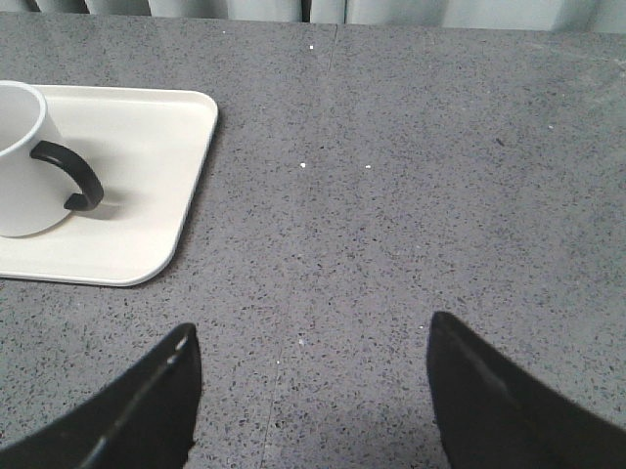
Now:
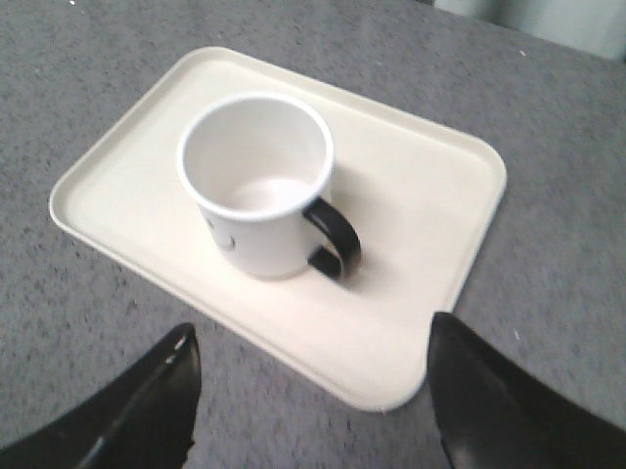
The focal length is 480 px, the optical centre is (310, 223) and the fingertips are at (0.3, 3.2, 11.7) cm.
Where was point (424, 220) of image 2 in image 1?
[162, 156]
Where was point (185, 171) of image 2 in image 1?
out of view
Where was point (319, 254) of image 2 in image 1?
[72, 197]
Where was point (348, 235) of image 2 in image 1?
[82, 165]
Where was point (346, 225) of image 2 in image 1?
[80, 160]
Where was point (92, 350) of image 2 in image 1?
out of view
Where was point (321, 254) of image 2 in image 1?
[73, 197]
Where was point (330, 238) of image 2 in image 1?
[65, 170]
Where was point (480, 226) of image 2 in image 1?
[203, 146]
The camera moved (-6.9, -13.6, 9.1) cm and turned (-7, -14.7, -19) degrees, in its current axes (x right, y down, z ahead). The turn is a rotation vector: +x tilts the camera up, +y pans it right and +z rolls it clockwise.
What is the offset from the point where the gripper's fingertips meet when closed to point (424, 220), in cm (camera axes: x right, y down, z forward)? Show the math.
In image 1: (162, 156)
Lens distortion: small
Corrected for the turn = (162, 156) rotated by (7, 14.7, 19) degrees = (324, 75)
Shift in y = 75 - 220 = -145 px
Pixels from centre = 75 - 223 = -148 px
Depth = (focal length * move down - pixels from centre * move ahead) / shift = (480 * (-13.6) - (-148) * 9.1) / (-145) = (-6528 - (-1346.8)) / (-145) = -5181.2 / (-145) = 35.7 cm
Right of the camera = (x - centre x) * depth / focal length = (424 - 310) * 35.7 / 480 = 8.5 cm
Down from the camera = (y - centre y) * depth / focal length = (220 - 223) * 35.7 / 480 = -0.2 cm
From the fingertips = (right, down, depth) - fingertips = (8.5, -0.2, 35.7) - (0.3, 3.2, 11.7) = (8.2, -3.4, 24.0) cm
Between the fingers? no
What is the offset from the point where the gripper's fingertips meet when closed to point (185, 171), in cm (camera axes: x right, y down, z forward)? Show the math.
In image 1: out of view, so can't triangulate
Estimated depth ~ 29.0 cm
Right of the camera = (x - centre x) * depth / focal length = (185 - 310) * 29.0 / 480 = -7.6 cm
Down from the camera = (y - centre y) * depth / focal length = (171 - 223) * 29.0 / 480 = -3.1 cm
From the fingertips = (right, down, depth) - fingertips = (-7.6, -3.1, 29.0) - (0.3, 3.2, 11.7) = (-7.9, -6.3, 17.3) cm
Between the fingers? no
